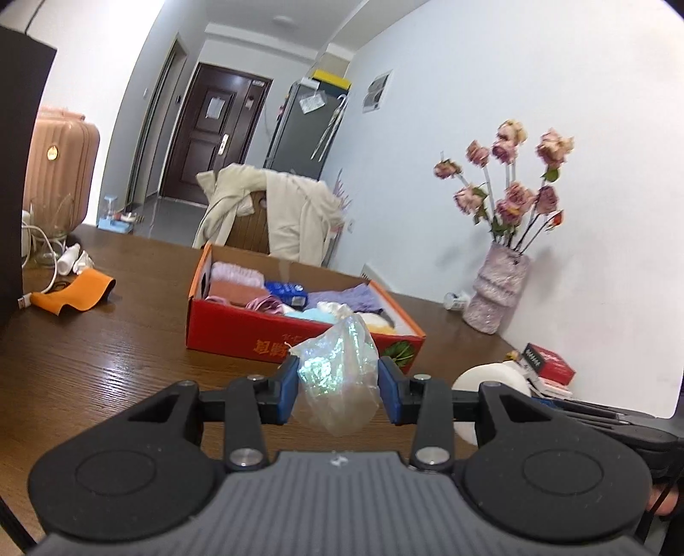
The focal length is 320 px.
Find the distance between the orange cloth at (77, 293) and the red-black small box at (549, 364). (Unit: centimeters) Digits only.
85.6
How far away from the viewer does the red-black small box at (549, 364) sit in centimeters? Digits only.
56.1
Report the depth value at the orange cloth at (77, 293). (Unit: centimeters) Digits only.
33.0
